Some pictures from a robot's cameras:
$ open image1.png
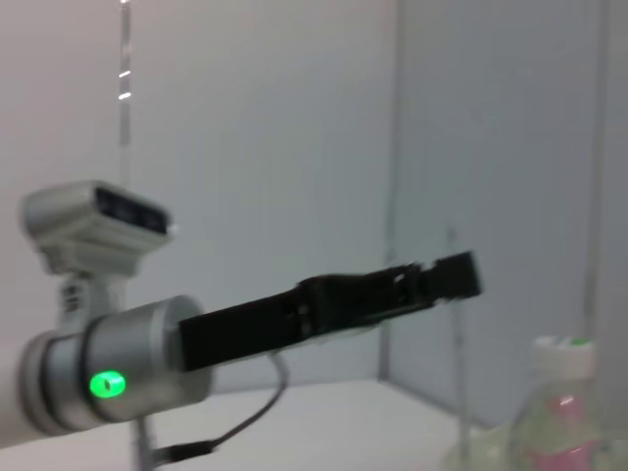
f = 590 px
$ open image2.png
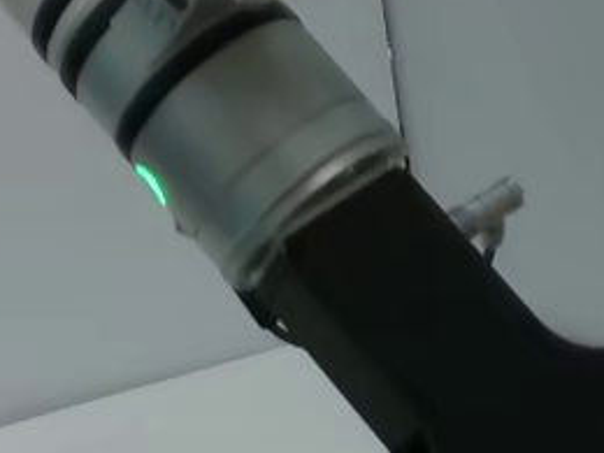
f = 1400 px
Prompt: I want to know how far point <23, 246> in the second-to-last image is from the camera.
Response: 73.1 cm.

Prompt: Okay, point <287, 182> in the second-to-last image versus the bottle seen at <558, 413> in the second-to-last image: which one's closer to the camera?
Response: The bottle seen at <558, 413> in the second-to-last image.

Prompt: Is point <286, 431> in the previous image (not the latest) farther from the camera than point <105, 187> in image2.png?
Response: No.

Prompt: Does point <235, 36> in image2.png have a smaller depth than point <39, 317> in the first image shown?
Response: Yes.

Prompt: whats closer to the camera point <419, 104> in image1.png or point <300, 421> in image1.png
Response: Point <300, 421> in image1.png.

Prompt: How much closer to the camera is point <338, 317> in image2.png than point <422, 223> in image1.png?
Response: 55.1 cm.

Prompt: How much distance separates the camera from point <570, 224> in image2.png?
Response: 78.9 cm.

